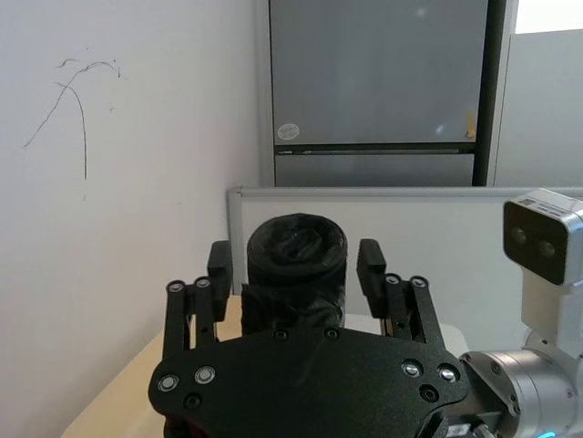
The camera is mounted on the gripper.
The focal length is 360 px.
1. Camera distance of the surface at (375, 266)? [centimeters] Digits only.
17.1
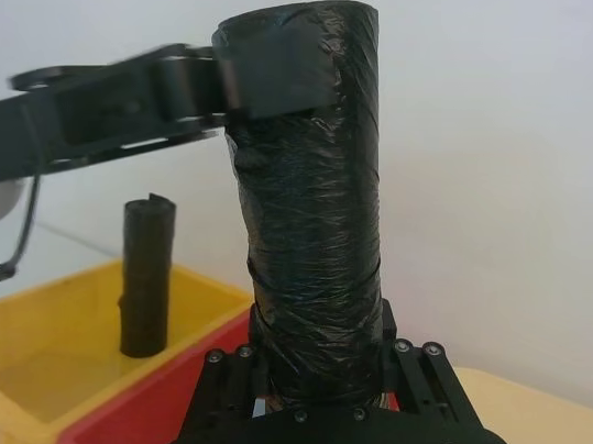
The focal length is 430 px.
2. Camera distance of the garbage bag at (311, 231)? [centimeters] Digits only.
12.6
